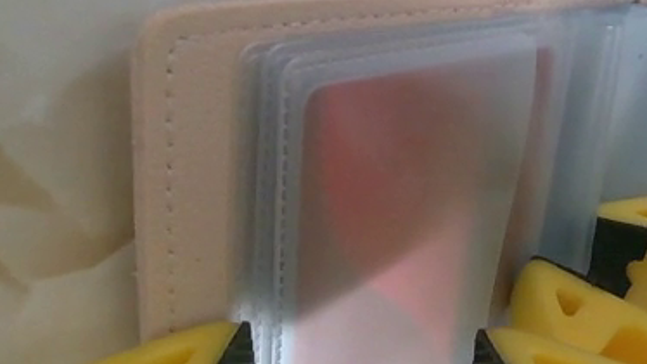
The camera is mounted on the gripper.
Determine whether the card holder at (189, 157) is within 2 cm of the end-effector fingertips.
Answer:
No.
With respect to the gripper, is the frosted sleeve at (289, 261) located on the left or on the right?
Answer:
From what I can see, left.
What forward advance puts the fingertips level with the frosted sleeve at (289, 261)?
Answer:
About 0.008 m along the axis.
